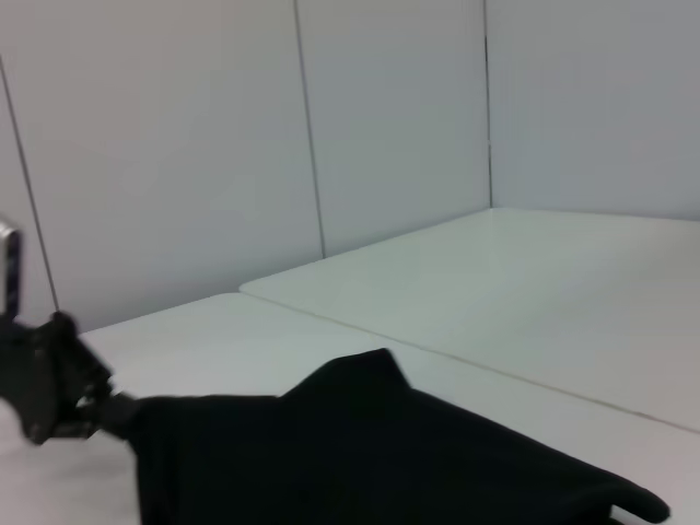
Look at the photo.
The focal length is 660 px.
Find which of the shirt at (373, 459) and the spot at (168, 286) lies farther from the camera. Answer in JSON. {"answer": "spot at (168, 286)"}
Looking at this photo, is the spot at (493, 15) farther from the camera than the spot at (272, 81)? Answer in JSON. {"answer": true}
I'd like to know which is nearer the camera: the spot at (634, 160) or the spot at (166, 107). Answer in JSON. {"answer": "spot at (166, 107)"}
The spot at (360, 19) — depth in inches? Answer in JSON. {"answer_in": 40.7}
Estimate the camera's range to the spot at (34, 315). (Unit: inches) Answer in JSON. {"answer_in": 33.2}
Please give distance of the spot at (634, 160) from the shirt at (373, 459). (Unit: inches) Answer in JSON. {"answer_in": 31.5}
